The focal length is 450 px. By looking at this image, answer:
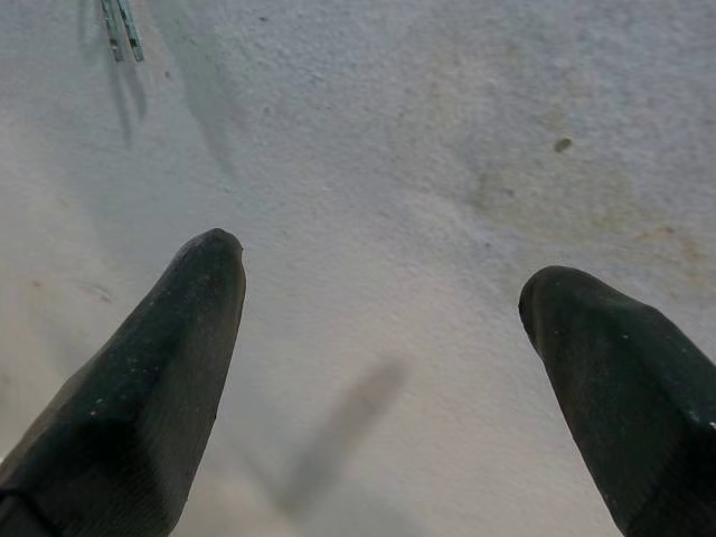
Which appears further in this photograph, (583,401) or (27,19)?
(27,19)

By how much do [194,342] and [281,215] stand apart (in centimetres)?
10.6

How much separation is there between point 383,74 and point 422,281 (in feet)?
0.219

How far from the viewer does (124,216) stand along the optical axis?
0.743 feet

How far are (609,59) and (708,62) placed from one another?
0.057 ft

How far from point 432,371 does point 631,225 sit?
0.300ft

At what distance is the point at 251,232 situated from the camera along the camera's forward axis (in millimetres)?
185

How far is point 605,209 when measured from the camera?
11.1 centimetres

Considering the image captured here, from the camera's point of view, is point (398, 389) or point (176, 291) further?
point (398, 389)

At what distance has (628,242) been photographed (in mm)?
112

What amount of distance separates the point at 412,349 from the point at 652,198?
0.097 m

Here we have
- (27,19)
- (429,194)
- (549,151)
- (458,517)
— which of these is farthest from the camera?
(458,517)

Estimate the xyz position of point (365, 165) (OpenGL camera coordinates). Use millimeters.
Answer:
(2, 31, -141)

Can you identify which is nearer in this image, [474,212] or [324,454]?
[474,212]

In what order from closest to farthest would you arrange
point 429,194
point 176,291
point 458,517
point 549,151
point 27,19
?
point 176,291
point 549,151
point 429,194
point 27,19
point 458,517

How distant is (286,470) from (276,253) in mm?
168

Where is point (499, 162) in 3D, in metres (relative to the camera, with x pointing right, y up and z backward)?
(0.037, 0.027, -0.119)

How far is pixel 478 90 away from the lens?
0.112 metres

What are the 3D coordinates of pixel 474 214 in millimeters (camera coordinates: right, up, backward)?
(34, 14, -130)

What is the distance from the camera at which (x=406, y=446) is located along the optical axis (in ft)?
0.691

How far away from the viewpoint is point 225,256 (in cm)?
8.9

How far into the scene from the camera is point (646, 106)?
97 millimetres

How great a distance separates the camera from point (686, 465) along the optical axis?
0.058 metres
